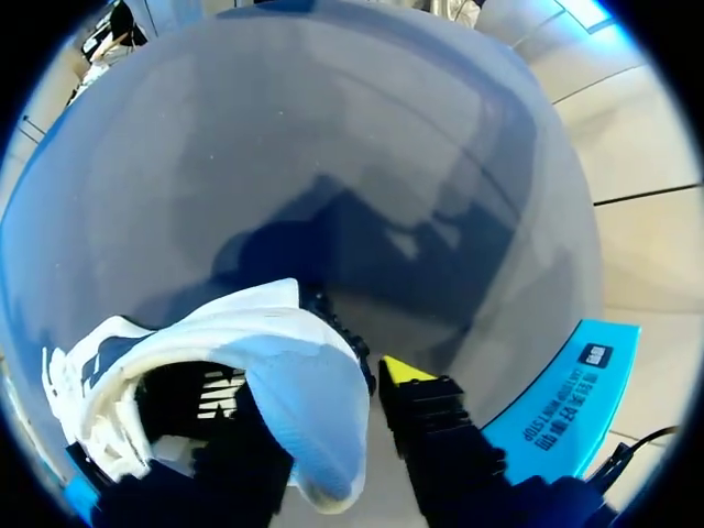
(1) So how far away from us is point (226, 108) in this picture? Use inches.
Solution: 5.5 inches
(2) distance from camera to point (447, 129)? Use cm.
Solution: 18.7 centimetres
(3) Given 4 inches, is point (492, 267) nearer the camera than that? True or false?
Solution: false
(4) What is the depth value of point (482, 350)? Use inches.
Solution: 7.4 inches
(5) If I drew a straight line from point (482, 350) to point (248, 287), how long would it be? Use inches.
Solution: 8.3 inches
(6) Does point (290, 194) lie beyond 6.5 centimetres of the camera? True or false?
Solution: true
